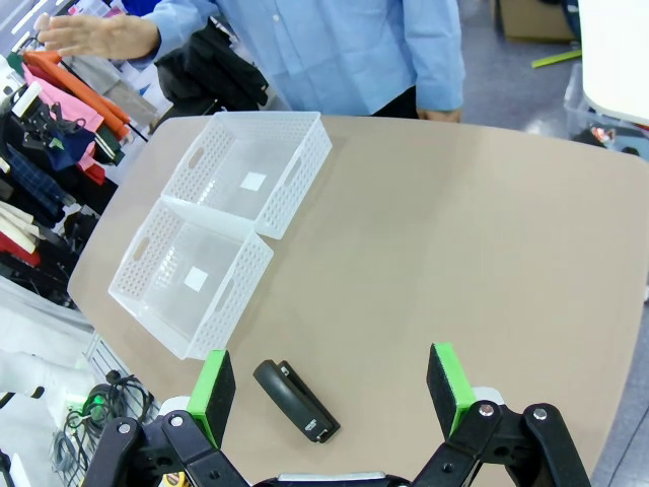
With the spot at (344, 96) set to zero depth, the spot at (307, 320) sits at -14 centimeters.
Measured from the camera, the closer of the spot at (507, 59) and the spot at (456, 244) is the spot at (456, 244).
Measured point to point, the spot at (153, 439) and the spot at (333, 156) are 56 centimeters apart.
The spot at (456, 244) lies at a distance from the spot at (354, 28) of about 36 centimeters.
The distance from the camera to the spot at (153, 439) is 9 centimeters.
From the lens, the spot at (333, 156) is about 60 centimeters away.
